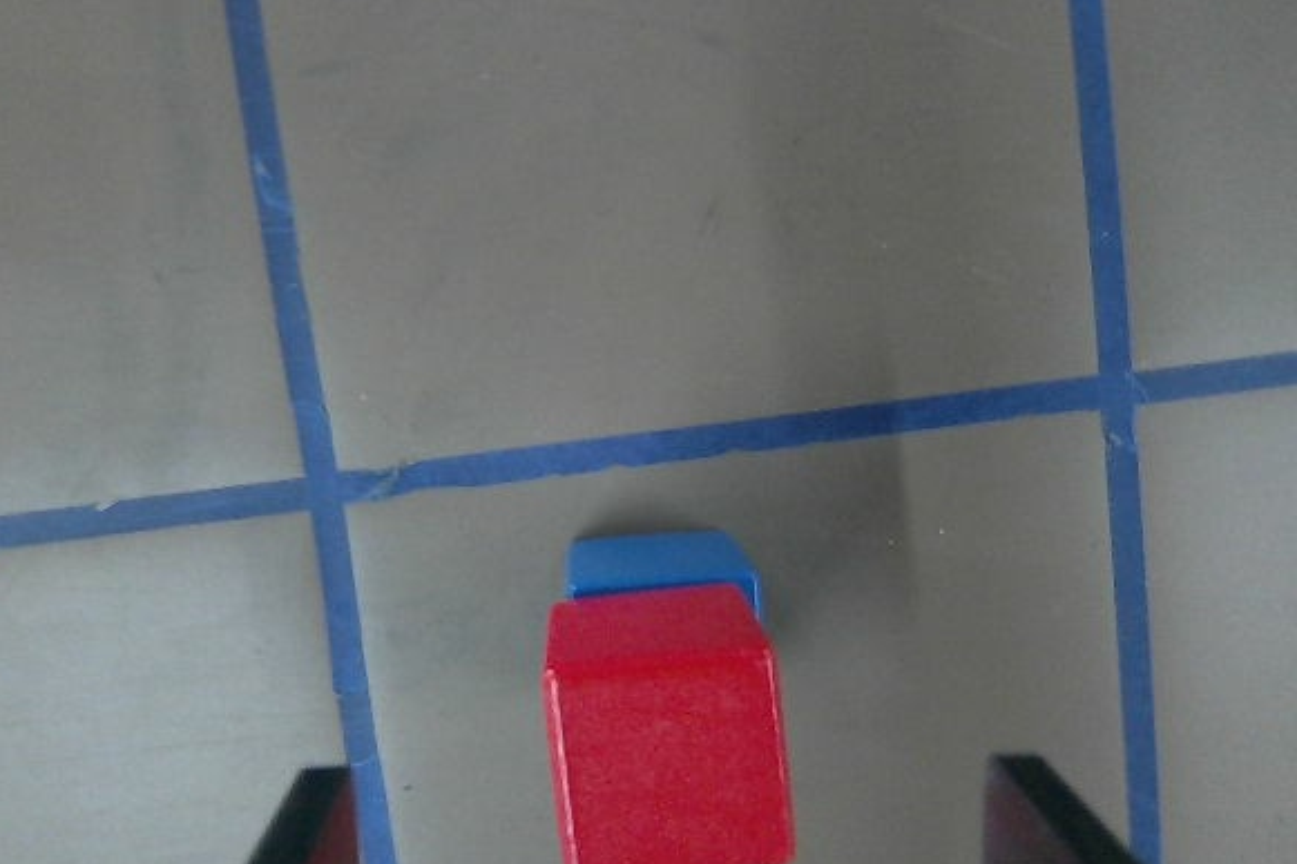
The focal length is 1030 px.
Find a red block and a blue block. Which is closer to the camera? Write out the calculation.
Red block: at (659, 677), depth ≈ 21.3 cm
Blue block: at (615, 563), depth ≈ 27.9 cm
Compare the depths: 21.3 < 27.9
Closer: red block
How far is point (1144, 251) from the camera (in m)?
0.301
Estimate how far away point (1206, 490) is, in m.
0.309
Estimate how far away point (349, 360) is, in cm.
30.2
